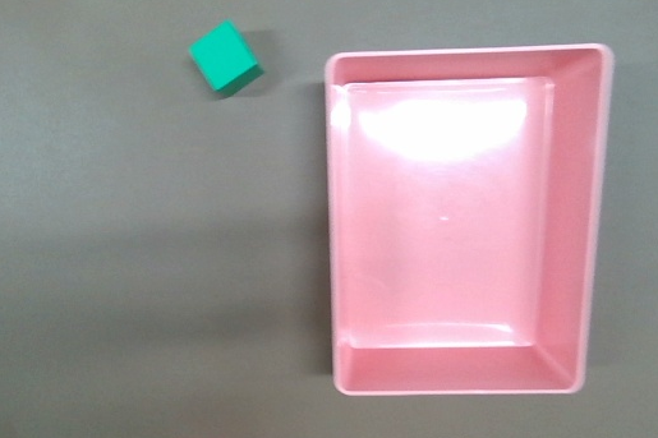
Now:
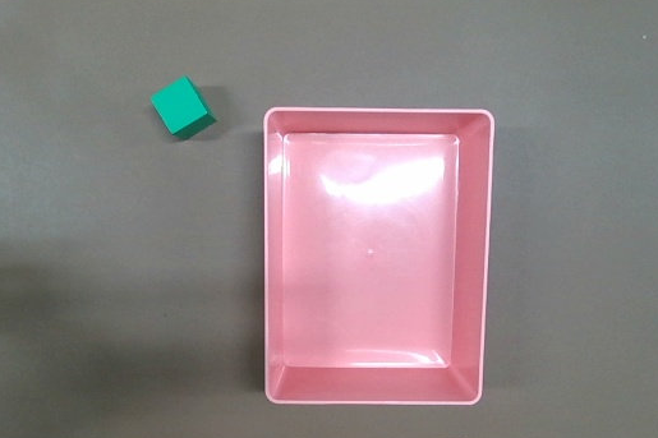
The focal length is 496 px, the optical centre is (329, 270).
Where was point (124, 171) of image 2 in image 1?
[163, 136]
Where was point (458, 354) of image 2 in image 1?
[546, 332]
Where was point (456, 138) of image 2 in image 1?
[549, 80]
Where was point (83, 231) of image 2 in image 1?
[122, 206]
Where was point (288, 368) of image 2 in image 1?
[356, 351]
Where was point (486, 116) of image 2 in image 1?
[598, 53]
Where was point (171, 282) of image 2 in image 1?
[222, 260]
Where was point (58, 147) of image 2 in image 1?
[87, 112]
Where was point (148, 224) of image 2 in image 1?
[193, 195]
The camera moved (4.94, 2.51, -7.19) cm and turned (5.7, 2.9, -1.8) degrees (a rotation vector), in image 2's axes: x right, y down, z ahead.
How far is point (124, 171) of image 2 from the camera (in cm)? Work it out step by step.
In image 1: (163, 136)
Lens distortion: small
Without the rotation = (163, 136) rotated by (-5.7, -2.9, 1.8) degrees = (142, 180)
Disparity in x = 142 - 124 = 18 px
Pixels from centre = 142 - 329 = -187 px
Depth = (focal length × move right - pixels from centre × move ahead) / disparity = (496 × 4.94 - (-187) × (-7.19)) / 18 = (2450.24 - 1344.53) / 18 = 1105.71 / 18 = 61.4 cm
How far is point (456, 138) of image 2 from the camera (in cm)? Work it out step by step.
In image 1: (549, 80)
Lens distortion: small
Without the rotation = (549, 80) rotated by (-5.7, -2.9, 1.8) degrees = (518, 144)
Disparity in x = 518 - 456 = 62 px
Pixels from centre = 518 - 329 = 189 px
Depth = (focal length × move right - pixels from centre × move ahead) / disparity = (496 × 4.94 - 189 × (-7.19)) / 62 = (2450.24 - (-1358.91)) / 62 = 3809.15 / 62 = 61.4 cm
